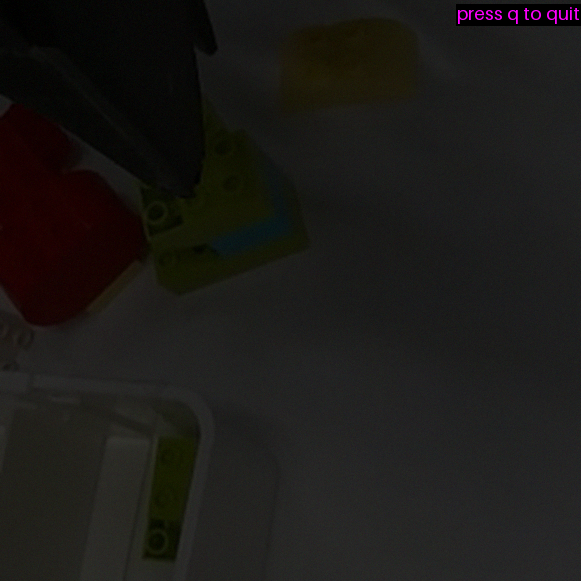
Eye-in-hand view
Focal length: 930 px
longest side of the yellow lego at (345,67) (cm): 6.1
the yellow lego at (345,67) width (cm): 3.6
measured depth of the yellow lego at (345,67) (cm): 39.6
